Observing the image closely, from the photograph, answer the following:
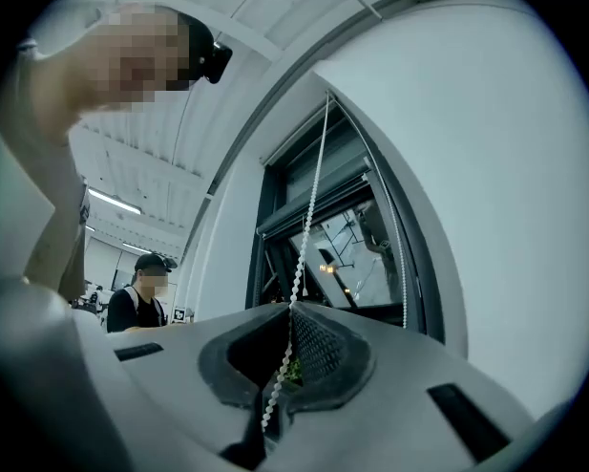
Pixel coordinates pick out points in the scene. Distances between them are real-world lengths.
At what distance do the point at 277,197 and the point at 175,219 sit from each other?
8.494 feet

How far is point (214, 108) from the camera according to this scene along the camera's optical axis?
37.94 inches

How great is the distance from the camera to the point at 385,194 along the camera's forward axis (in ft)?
1.301

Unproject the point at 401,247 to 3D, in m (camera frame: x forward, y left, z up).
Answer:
(0.326, -0.277, -0.032)

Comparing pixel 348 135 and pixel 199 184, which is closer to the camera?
pixel 348 135

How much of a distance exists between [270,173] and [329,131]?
60.6 centimetres

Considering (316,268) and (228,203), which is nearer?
(228,203)

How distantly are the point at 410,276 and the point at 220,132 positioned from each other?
1799mm

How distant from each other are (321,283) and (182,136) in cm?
204.2

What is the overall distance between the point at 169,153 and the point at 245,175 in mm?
1293

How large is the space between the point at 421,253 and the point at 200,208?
2512mm

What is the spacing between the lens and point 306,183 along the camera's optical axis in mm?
1139

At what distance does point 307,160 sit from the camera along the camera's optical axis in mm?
1139

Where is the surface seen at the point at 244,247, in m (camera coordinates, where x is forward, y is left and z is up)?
(0.836, 0.296, -0.072)

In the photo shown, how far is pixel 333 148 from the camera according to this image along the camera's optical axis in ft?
3.302

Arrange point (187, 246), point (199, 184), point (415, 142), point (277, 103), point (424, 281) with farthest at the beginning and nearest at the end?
point (187, 246), point (199, 184), point (277, 103), point (424, 281), point (415, 142)

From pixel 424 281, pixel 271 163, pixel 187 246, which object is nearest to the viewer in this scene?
pixel 424 281

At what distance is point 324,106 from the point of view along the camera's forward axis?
30.04 inches

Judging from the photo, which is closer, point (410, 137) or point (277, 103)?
point (410, 137)

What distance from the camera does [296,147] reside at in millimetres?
1062

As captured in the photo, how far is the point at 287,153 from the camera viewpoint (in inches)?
43.58

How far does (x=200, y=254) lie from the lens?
1.408 meters

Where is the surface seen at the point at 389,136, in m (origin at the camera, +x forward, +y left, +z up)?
(0.143, -0.122, 0.127)
